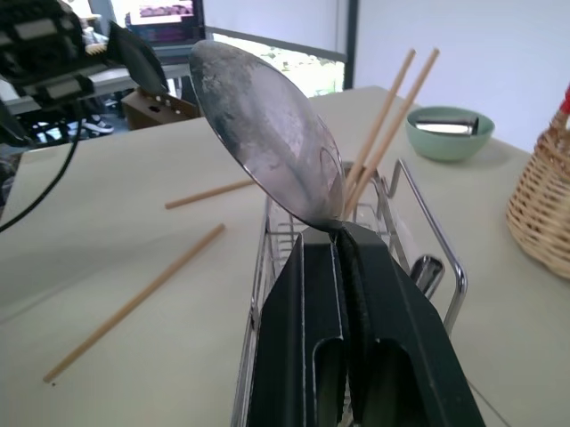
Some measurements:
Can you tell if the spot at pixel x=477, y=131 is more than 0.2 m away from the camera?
yes
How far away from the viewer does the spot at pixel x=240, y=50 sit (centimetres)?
That's 12.0 cm.
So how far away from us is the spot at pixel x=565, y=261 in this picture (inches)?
I'd estimate 13.1 in.
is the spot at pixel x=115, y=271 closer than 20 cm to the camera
no
